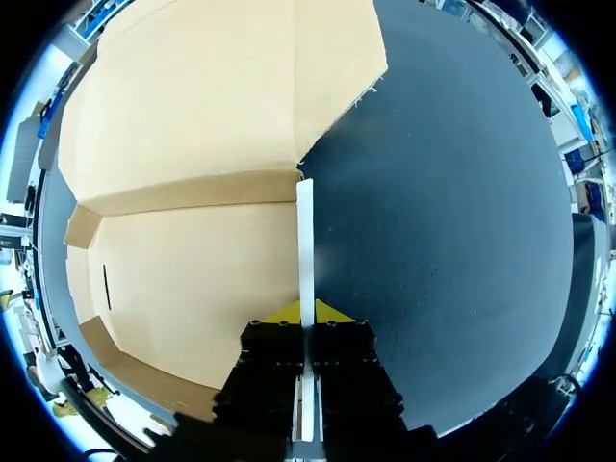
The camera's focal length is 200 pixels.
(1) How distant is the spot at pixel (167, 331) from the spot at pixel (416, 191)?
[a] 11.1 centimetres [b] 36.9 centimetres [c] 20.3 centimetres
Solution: c
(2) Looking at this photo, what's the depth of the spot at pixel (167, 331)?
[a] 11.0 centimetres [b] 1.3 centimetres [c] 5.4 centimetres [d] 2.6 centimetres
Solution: a
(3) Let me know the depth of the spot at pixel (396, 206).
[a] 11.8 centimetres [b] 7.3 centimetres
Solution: a
